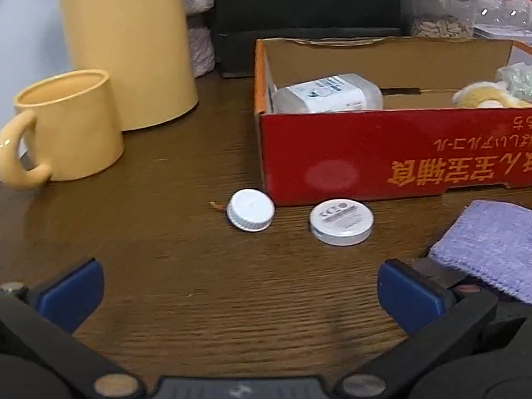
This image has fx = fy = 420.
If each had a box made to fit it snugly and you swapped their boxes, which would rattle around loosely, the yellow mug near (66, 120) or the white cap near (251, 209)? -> the white cap
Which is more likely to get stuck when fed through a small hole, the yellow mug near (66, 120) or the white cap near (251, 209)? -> the yellow mug
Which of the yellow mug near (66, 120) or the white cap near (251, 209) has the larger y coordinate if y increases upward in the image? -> the yellow mug
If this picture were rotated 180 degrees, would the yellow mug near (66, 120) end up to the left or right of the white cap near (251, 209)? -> right
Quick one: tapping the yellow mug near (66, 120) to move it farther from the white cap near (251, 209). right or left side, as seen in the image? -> right
